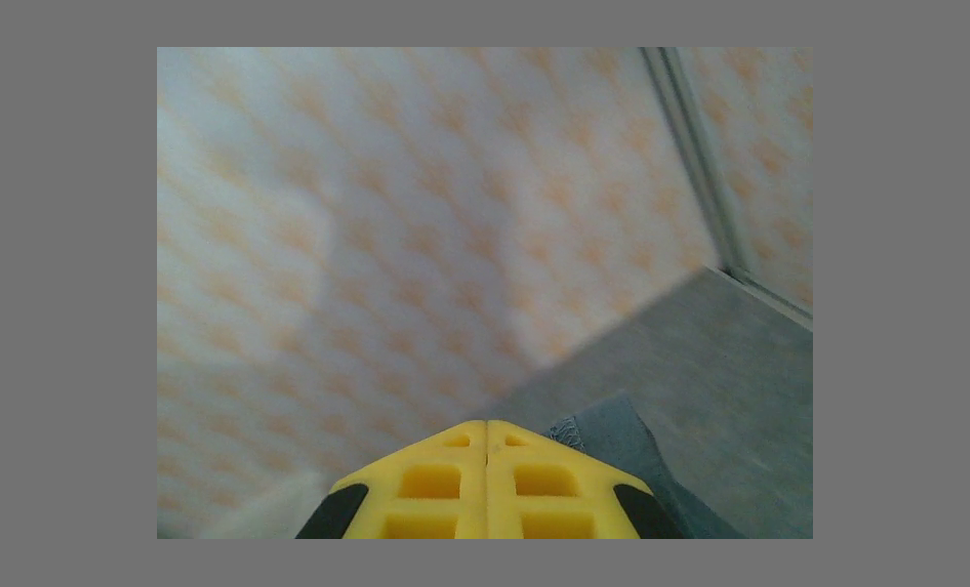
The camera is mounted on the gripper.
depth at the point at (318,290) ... 63 centimeters
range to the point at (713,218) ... 66 centimeters
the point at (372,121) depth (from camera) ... 53 centimeters
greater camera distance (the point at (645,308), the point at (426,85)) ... the point at (645,308)
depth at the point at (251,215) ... 56 centimeters
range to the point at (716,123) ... 54 centimeters
